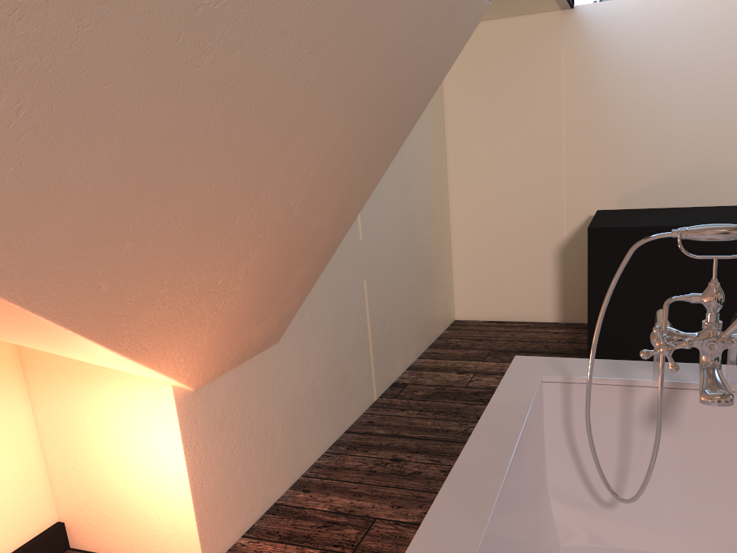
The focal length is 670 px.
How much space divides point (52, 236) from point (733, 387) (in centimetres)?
133

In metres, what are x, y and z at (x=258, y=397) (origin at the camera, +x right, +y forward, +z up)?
(-0.37, 2.26, -0.41)

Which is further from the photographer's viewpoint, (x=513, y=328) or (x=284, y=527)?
(x=513, y=328)

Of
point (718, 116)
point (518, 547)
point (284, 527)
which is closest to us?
point (518, 547)

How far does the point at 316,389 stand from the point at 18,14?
83.8 inches

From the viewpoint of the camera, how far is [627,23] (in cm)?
394

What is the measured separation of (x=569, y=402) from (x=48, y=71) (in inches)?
48.9

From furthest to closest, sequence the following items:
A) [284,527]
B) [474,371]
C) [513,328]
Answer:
[513,328] → [474,371] → [284,527]

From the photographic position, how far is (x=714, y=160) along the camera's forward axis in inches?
154

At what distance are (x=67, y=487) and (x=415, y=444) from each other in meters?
1.32

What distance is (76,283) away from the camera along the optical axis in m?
1.04

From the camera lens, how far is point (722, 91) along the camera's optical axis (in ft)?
12.5

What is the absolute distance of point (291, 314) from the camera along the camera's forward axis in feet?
7.46

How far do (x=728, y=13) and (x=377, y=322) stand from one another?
8.50 ft

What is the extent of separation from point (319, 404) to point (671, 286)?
170 centimetres

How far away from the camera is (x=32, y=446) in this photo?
6.79ft

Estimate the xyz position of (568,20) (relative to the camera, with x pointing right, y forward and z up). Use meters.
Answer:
(1.19, 4.06, 1.51)

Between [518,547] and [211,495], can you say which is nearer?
[518,547]

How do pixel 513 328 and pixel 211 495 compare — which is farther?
pixel 513 328

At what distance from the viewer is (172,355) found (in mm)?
1593

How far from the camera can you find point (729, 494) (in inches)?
55.8

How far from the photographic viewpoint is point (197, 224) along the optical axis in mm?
1256

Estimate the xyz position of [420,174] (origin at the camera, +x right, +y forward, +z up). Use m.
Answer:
(0.30, 3.93, 0.59)
